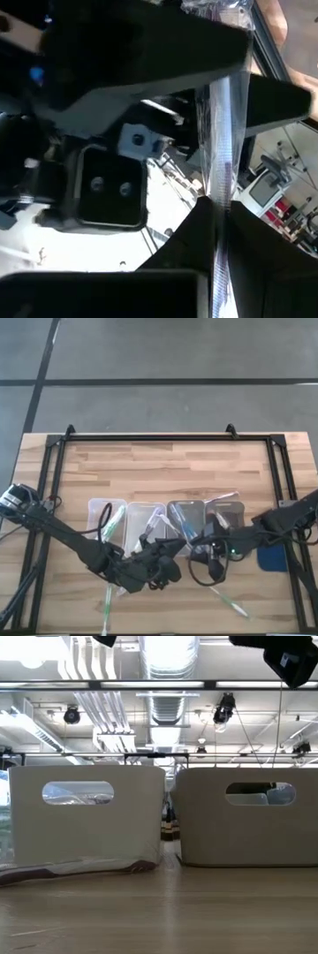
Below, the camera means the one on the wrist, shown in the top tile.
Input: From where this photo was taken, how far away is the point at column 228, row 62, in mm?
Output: 85
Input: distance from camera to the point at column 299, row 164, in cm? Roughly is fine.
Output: 403
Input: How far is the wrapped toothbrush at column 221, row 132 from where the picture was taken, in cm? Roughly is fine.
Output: 10
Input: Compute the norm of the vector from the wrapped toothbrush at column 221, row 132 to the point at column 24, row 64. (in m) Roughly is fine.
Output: 0.08
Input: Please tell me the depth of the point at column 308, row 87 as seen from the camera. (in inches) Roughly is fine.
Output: 21
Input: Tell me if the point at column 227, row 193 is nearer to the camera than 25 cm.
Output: yep
